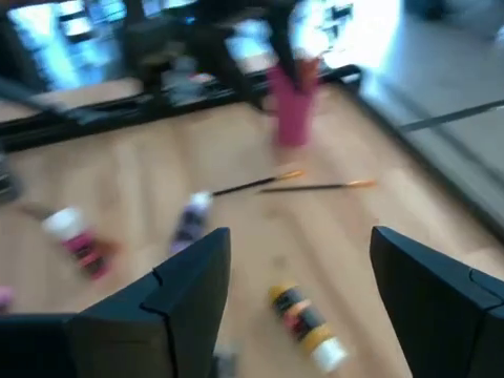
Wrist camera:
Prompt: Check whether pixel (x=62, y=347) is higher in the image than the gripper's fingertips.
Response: No.

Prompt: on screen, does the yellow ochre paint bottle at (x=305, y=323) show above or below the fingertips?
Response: The yellow ochre paint bottle at (x=305, y=323) appears below the fingertips in the image.

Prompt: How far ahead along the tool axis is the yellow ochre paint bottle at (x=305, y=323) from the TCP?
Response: I'd say 7.0 inches.

